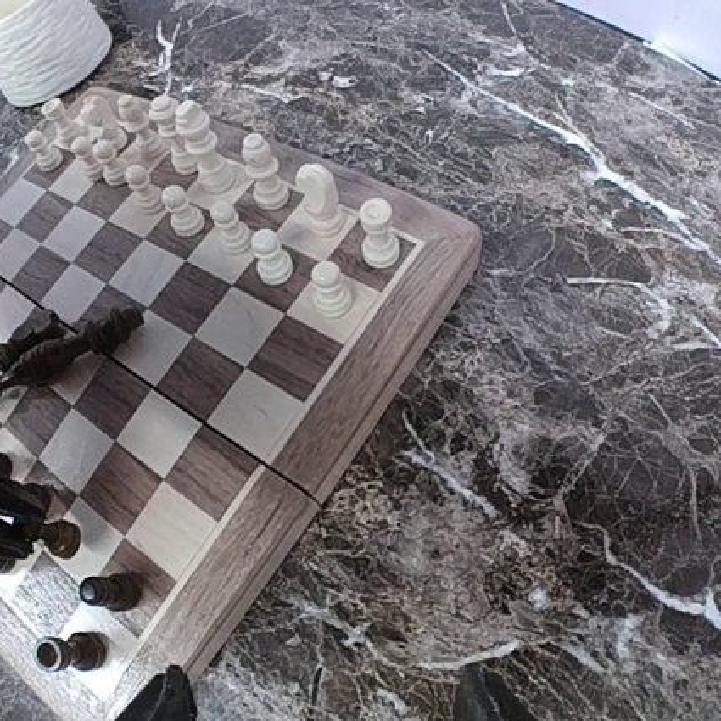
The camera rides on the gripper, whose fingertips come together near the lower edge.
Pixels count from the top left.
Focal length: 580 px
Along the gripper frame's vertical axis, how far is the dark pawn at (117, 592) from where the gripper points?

You'd move 6.6 centimeters down.

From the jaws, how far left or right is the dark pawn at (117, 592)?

It's 7.9 centimeters to the left.

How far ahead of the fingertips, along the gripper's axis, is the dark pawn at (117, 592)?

About 9.5 centimeters, forward only.

